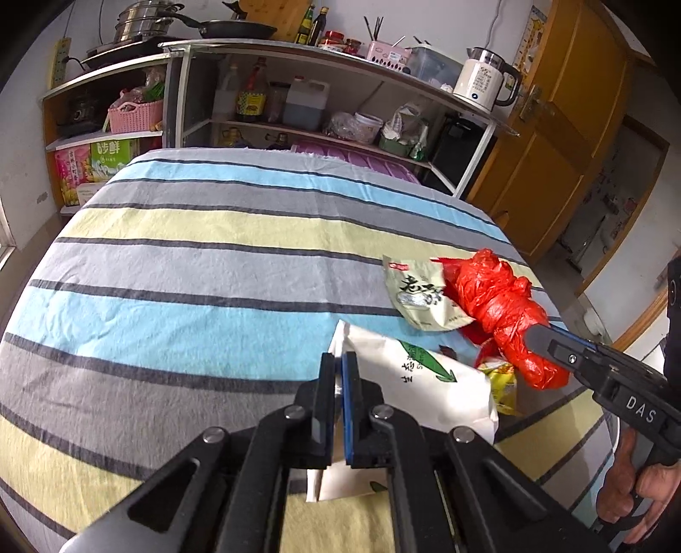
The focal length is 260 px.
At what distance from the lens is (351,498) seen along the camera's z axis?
94mm

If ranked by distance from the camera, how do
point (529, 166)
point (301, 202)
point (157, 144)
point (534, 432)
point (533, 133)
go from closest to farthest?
point (534, 432), point (301, 202), point (157, 144), point (533, 133), point (529, 166)

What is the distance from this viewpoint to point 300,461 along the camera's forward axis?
2.47 inches

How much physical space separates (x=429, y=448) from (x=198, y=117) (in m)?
1.087

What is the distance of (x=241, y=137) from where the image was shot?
937 mm

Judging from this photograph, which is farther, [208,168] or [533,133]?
[533,133]

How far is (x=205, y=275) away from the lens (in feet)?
0.513

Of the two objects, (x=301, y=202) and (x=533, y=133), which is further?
(x=533, y=133)

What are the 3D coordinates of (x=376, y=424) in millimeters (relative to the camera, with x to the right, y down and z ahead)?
(12, 41, 72)

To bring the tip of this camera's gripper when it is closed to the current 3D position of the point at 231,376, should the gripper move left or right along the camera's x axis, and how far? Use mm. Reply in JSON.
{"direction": "left", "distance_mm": 53}

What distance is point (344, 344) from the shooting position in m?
0.125

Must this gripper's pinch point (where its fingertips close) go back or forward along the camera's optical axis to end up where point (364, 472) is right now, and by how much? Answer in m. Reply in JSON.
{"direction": "back", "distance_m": 0.042}

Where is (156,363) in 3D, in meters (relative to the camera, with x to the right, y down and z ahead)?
(-0.094, 0.037, 0.110)

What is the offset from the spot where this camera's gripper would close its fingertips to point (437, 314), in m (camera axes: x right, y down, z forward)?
(0.074, -0.018, 0.052)

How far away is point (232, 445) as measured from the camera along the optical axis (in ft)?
0.214

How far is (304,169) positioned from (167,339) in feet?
0.849

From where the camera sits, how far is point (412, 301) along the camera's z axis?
0.642 feet

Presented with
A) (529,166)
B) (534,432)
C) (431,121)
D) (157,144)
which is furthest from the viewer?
(431,121)

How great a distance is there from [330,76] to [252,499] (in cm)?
125.4

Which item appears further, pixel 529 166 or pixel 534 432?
pixel 529 166

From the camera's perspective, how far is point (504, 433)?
13.3cm

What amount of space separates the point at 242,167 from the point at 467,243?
0.291 metres

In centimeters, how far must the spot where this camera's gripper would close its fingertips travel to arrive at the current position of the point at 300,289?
6.0

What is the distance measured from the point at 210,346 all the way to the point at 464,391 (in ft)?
0.434

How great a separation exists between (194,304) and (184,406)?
0.063 metres

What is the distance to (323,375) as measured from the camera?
100 mm

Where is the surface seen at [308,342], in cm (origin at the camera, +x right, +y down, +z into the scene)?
(-1.6, 2.9, 14.7)
